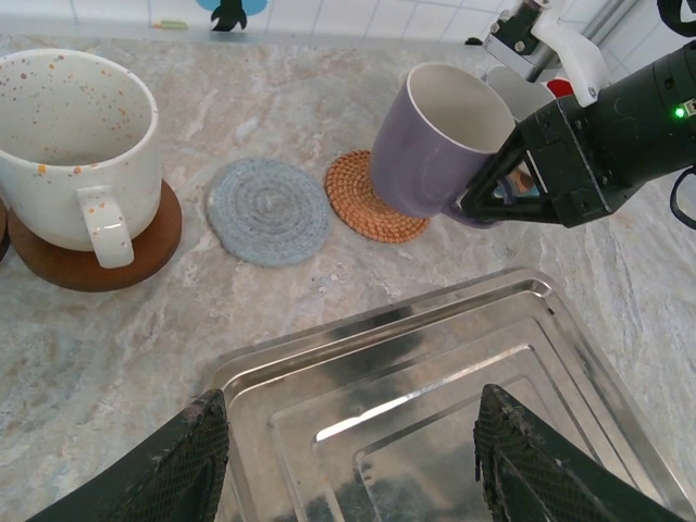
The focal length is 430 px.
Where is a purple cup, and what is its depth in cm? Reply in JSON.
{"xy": [448, 122], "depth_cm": 35.1}
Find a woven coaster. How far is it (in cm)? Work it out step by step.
Position in the image: (353, 200)
Edge pixels: (334, 161), (404, 241)
Span in pixels = √((404 - 334)² + (241 - 161)²) = 106 px
Physical span ≈ 10.3 cm
Distance = focal length × physical span / span in pixels = 430 × 10.3 / 106 = 41.8 cm
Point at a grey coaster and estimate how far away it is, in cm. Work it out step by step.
Position in the image: (266, 207)
Edge pixels: (208, 196), (327, 230)
Span in pixels = √((327 - 208)² + (230 - 196)²) = 124 px
Physical span ≈ 10.1 cm
Distance = focal length × physical span / span in pixels = 430 × 10.1 / 124 = 35.0 cm
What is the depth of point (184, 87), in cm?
40.4
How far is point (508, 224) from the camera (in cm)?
45.3
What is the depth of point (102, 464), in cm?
24.1
